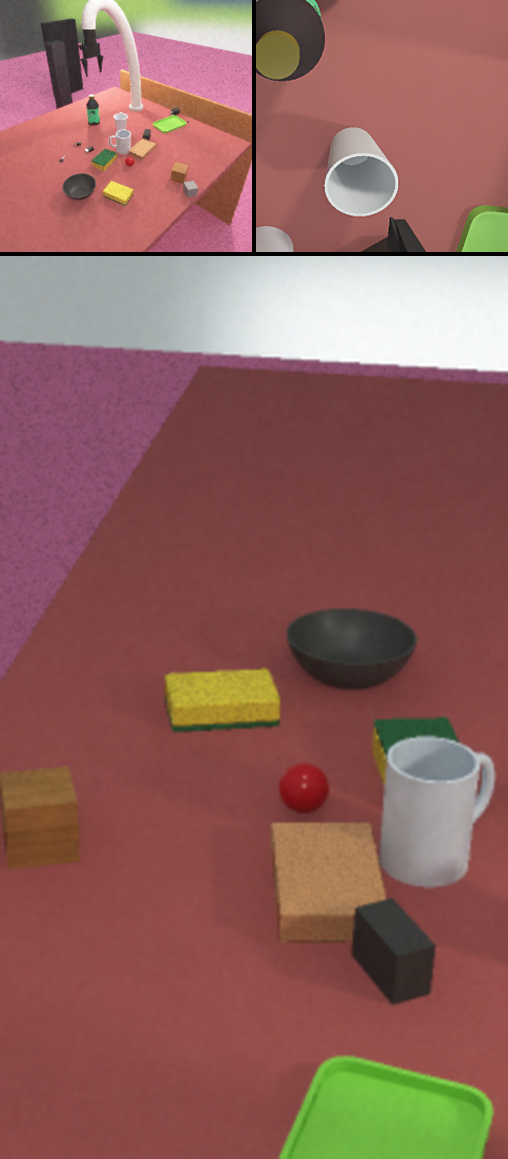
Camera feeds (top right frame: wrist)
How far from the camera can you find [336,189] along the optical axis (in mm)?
418

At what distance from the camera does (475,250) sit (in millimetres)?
565

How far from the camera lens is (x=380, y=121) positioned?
459 mm

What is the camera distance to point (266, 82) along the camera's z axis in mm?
412
